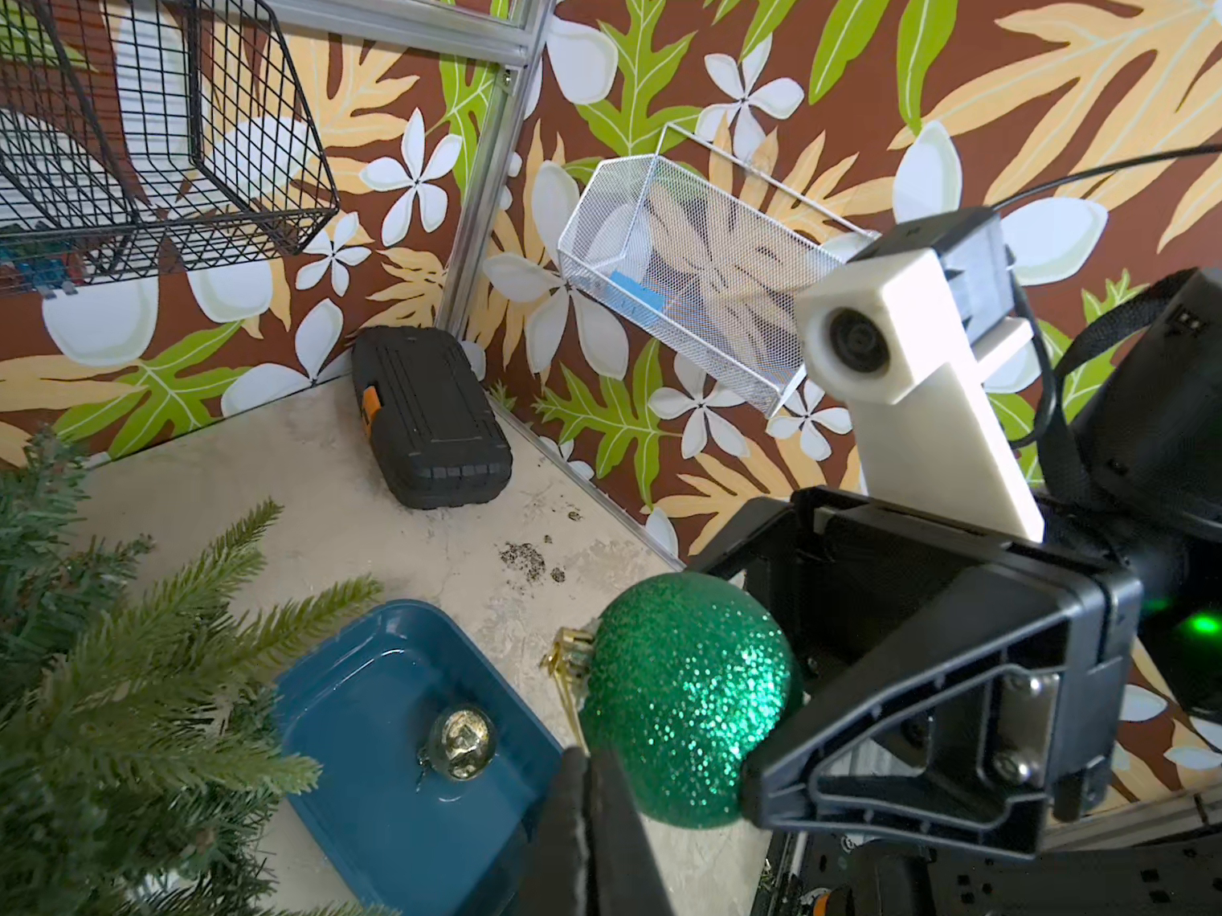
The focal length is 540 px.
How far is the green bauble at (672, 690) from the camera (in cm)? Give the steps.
Physical span ≈ 4.1 cm
Edges: (594, 650), (762, 737)
Span in pixels = √((762 − 594)² + (737 − 650)²) = 189 px
Distance = focal length × physical span / span in pixels = 540 × 4.1 / 189 = 11.7 cm
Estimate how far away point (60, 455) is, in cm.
17.1
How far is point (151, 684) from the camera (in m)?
0.179
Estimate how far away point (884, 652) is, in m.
0.125
